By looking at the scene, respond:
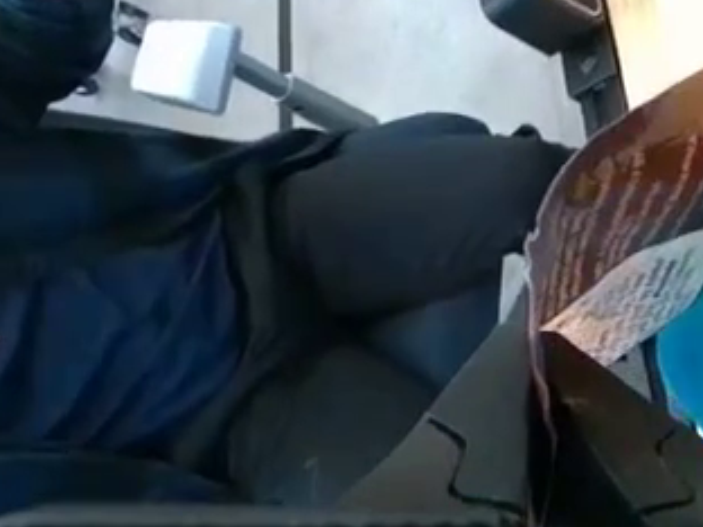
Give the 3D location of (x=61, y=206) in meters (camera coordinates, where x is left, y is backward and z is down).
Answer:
(0.214, -0.588, -0.044)

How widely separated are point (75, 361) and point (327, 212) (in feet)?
0.77

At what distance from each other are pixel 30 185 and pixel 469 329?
1.212 feet

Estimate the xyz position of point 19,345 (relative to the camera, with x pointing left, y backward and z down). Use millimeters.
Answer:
(226, -547, 56)

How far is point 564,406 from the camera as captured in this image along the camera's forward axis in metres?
0.08

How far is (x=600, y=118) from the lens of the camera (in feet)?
0.95

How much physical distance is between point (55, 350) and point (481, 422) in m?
0.54

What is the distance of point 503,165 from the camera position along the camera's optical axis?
63.4 centimetres

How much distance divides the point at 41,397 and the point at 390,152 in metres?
0.34

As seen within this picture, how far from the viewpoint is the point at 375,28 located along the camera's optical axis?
1.84 meters

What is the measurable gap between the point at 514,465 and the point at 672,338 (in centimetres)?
21.0

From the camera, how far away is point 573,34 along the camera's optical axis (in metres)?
0.28

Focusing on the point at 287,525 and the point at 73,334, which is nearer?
the point at 287,525

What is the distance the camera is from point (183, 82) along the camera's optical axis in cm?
77.8

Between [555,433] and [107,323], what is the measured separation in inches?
21.18

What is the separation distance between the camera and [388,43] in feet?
5.82

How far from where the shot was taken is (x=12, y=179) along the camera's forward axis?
57.4 cm

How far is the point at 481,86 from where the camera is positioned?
4.885 feet

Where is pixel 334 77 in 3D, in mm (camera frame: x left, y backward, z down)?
(39, -1936, -489)
